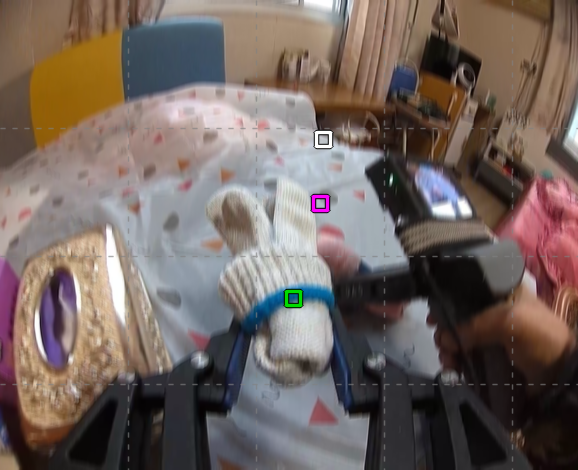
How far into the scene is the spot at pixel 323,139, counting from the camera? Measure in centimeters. 64.2
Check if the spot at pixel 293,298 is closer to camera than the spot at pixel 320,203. Yes.
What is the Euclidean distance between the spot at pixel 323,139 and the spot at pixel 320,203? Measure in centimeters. 32.8
